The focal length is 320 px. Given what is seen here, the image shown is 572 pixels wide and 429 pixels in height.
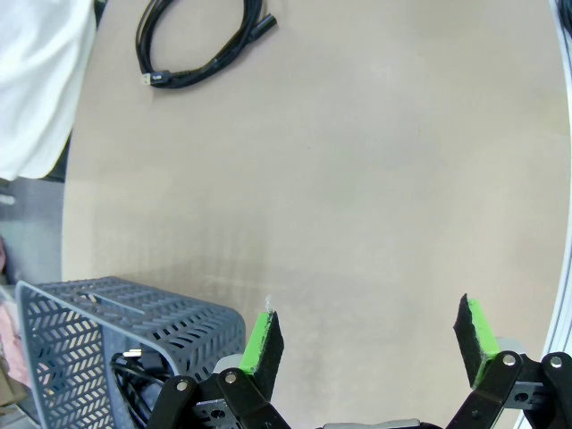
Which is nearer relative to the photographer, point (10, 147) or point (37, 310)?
point (37, 310)

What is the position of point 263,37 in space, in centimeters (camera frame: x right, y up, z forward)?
(-2.4, 18.6, 29.6)

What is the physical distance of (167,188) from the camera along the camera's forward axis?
1.077 feet

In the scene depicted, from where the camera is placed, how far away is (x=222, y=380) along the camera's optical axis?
0.090 meters

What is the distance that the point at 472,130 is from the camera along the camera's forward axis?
244 mm

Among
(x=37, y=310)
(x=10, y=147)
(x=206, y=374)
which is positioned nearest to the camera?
(x=206, y=374)

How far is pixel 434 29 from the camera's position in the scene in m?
0.249

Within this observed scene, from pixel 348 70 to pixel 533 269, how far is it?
0.821ft

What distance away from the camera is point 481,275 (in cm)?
24.5

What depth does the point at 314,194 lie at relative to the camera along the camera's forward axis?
0.285m

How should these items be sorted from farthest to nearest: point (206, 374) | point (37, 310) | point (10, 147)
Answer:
point (10, 147), point (37, 310), point (206, 374)

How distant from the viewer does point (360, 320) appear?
0.902ft

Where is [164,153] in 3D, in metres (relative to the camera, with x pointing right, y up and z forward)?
(-0.133, 0.072, 0.329)

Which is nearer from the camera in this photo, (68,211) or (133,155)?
(133,155)

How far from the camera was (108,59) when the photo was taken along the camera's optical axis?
1.180ft

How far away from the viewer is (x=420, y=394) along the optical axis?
10.19 inches

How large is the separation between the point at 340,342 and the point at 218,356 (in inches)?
4.36

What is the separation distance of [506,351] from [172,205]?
1.039 feet

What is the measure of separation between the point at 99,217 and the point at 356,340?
1.081ft

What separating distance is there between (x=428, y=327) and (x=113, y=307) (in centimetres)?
28.4

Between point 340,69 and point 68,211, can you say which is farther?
point 68,211

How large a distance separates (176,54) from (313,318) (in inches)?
12.62

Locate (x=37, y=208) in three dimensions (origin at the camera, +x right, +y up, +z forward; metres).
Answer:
(-1.681, 0.075, 1.722)
